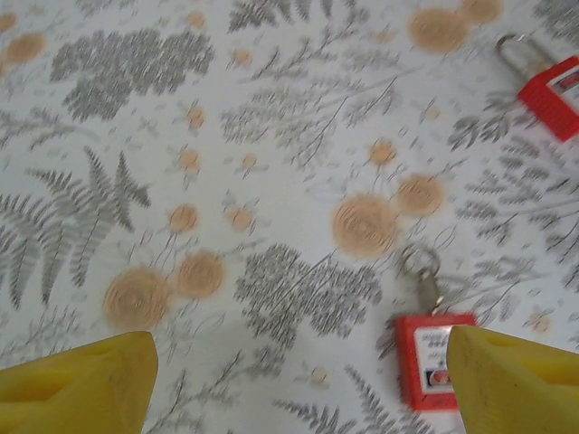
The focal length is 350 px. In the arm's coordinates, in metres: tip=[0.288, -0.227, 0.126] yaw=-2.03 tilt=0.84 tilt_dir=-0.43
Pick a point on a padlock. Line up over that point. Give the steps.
Padlock: pixel (549, 92)
Where the gripper would land: (304, 353)
Gap right in the image ≈ 0.162 m
Gap up in the image ≈ 0.155 m
Image right, in the arm's axes = (cos(yaw), sin(yaw)) = (cos(-2.03), sin(-2.03)) = (-0.443, -0.896)
Image up, in the arm's axes = (-sin(yaw), cos(yaw)) = (0.896, -0.443)
Move = gap right × image right + gap up × image up = 0.162 × (-0.443, -0.896) + 0.155 × (0.896, -0.443) = (0.067, -0.214) m
Goal = tip + move = (0.288, -0.227) + (0.067, -0.214) = (0.355, -0.441) m
Distance to move = √(0.067² + (-0.214)²) = 0.224 m
Lined up before moving (within 0.02 m)? 0.224 ≥ 0.02, so no
